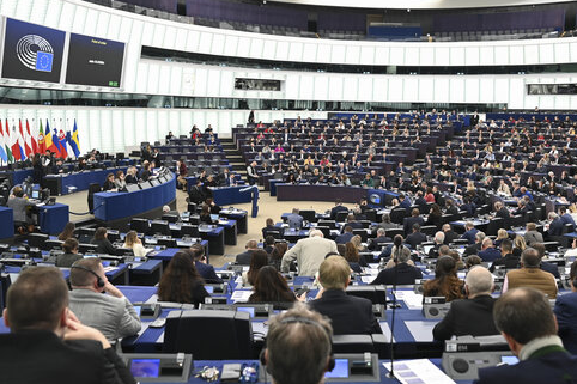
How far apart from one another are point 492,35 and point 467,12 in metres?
3.28

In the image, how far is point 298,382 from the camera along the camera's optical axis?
1893 mm

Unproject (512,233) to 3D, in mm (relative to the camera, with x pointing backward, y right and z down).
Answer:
(-10538, 4208, 787)

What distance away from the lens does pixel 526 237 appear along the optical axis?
9131mm

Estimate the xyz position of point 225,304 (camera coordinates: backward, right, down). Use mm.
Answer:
(-4637, -489, 890)

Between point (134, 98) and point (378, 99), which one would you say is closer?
point (134, 98)

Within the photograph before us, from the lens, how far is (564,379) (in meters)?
2.02

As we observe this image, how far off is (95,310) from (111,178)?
11964 millimetres

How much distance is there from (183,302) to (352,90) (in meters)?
33.0

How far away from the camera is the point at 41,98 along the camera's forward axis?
76.9 feet

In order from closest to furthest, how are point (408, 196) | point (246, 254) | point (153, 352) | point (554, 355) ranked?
1. point (554, 355)
2. point (153, 352)
3. point (246, 254)
4. point (408, 196)

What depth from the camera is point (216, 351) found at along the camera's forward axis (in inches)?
145

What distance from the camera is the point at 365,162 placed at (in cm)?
2323

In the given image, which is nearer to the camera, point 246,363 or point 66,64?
point 246,363

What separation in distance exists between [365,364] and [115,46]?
25.2m

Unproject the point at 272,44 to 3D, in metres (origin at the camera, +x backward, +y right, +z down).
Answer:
(-35.17, -0.93, -8.93)

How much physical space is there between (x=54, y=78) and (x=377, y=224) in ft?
51.7

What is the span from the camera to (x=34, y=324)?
2.21 metres

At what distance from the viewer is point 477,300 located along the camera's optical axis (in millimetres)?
3765

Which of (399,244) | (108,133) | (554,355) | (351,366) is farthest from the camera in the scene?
(108,133)

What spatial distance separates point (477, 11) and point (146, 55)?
21314mm

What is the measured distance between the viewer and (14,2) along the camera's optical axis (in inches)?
852

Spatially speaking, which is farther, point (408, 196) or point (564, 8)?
point (564, 8)
